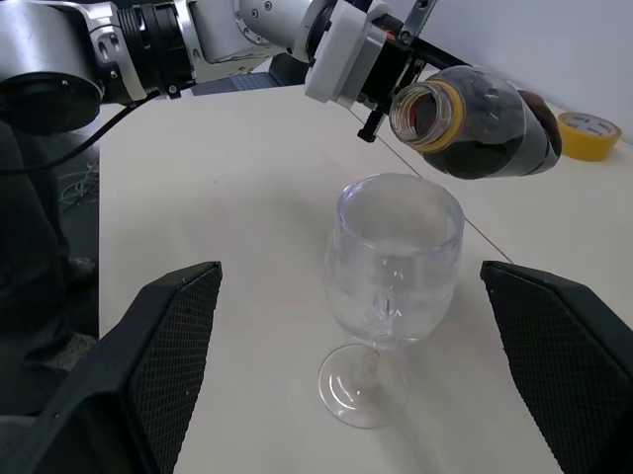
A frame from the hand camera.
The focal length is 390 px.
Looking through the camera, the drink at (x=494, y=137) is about 18.4 centimetres away.
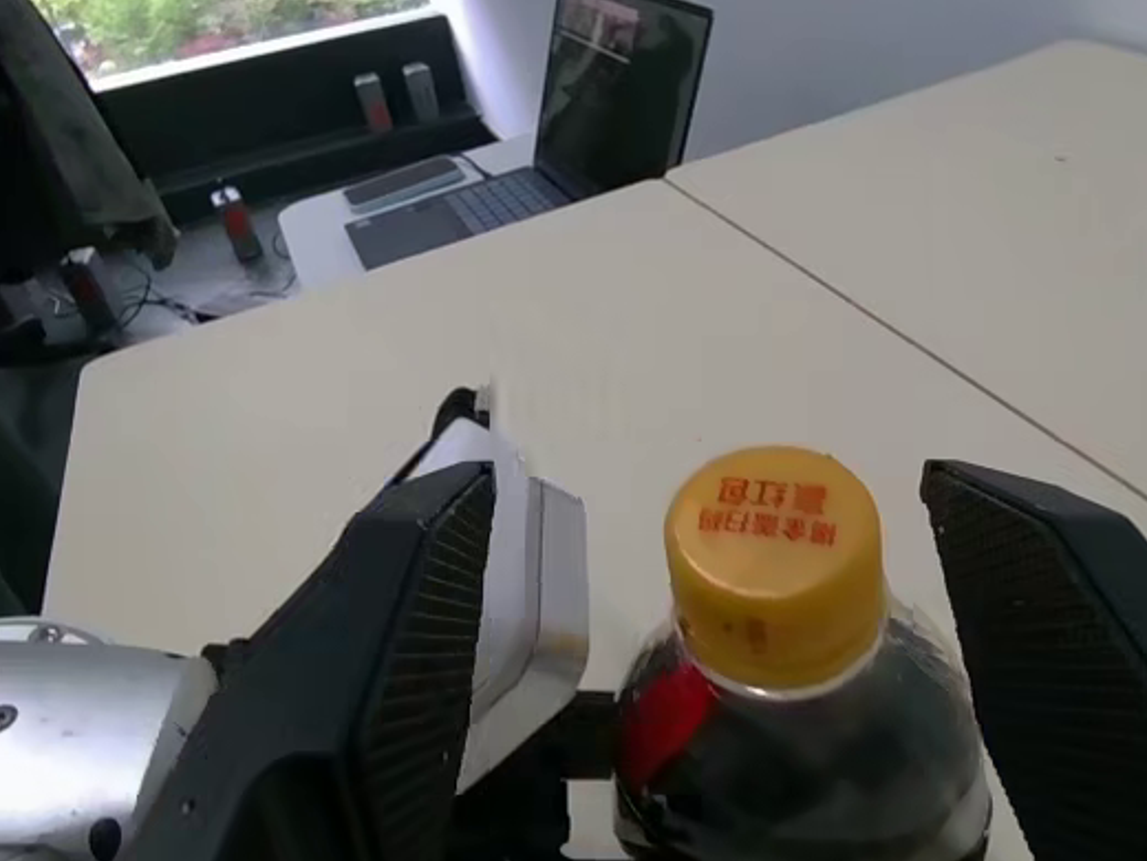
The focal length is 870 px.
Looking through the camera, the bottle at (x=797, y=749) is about 12.1 centimetres away.
